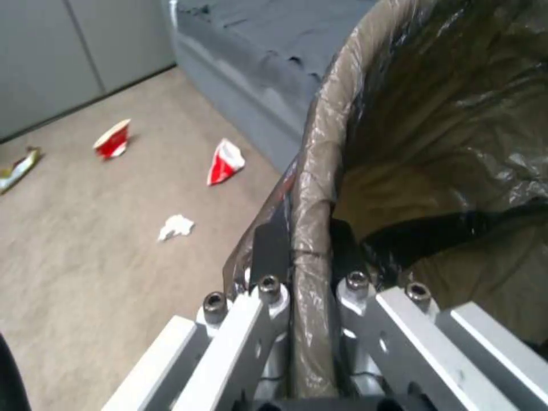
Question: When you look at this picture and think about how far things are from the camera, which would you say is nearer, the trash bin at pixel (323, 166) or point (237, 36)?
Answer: the trash bin at pixel (323, 166)

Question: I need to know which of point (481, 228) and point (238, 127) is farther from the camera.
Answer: It's point (238, 127).

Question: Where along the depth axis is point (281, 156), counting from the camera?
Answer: It's 32.5 in away.

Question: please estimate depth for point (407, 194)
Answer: 8.9 in.

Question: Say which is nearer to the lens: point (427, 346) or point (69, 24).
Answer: Closer: point (427, 346)

